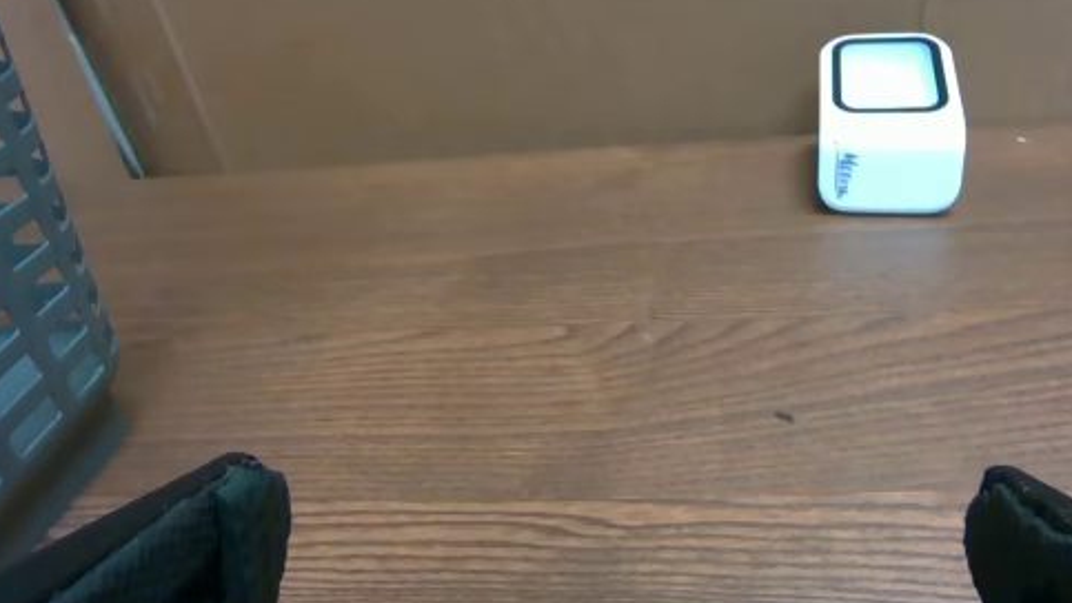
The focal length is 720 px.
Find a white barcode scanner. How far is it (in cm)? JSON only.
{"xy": [891, 98], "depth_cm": 47.5}
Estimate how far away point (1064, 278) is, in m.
0.401
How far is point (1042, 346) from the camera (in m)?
0.355
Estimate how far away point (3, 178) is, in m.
0.299
